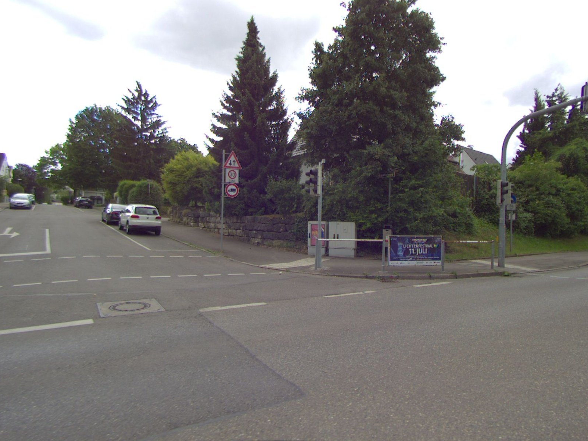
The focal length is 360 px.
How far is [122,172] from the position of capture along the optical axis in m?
55.7

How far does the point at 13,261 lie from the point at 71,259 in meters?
1.60

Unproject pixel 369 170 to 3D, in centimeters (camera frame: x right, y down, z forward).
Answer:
(295, -189, 1428)

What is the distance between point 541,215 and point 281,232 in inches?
621

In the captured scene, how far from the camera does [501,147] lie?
14.0 meters

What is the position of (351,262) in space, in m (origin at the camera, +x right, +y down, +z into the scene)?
(1.97, 1.38, 12.49)

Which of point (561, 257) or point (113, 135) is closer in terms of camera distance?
point (561, 257)

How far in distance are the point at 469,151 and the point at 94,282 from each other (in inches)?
2190

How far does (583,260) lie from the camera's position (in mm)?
16050

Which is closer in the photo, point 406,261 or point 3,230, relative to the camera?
point 406,261

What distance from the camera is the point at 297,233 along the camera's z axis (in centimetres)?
1701

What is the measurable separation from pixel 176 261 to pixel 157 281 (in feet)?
10.7

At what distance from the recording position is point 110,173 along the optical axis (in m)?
65.0

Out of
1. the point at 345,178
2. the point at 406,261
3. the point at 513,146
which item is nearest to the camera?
the point at 406,261

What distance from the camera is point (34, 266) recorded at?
9.33 m

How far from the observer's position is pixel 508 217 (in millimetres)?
21944

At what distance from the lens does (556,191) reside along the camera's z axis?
2325 centimetres

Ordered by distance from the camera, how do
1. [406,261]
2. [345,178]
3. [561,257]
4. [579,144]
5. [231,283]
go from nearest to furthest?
[231,283]
[406,261]
[345,178]
[561,257]
[579,144]

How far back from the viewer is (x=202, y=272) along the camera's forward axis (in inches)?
381

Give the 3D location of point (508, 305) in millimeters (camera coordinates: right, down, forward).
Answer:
(3999, 1539, 6893)

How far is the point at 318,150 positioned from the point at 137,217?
10595 millimetres

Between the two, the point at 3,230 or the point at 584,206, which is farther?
the point at 584,206

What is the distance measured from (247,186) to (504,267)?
13141mm
